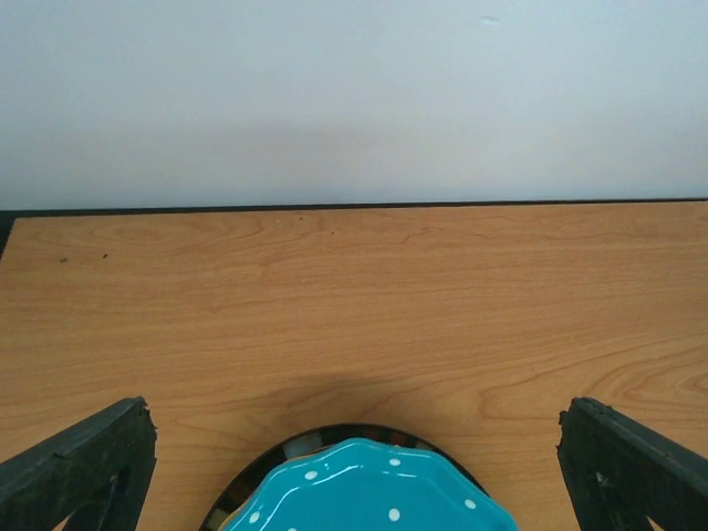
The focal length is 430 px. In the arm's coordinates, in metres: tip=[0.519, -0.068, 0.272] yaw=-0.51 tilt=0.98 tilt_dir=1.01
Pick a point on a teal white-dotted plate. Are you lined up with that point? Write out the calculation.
Teal white-dotted plate: pixel (370, 486)
Where the gripper would land, going straight down: (333, 490)
Offset right in the picture ≈ 0.023 m
Offset up in the picture ≈ 0.002 m
Picture right, in the arm's axes = (cos(yaw), sin(yaw)) = (cos(-0.51), sin(-0.51)) = (0.873, -0.488)
Picture up, in the arm's axes = (-sin(yaw), cos(yaw)) = (0.488, 0.873)
Move = offset right · picture right + offset up · picture up = 0.023 · (0.873, -0.488) + 0.002 · (0.488, 0.873) = (0.021, -0.009) m
Target = tip + move = (0.519, -0.068) + (0.021, -0.009) = (0.540, -0.077) m
Length of the move = √(0.021² + (-0.009)²) = 0.023 m
Lined up (within 0.02 m)? 0.023 ≥ 0.02, so no
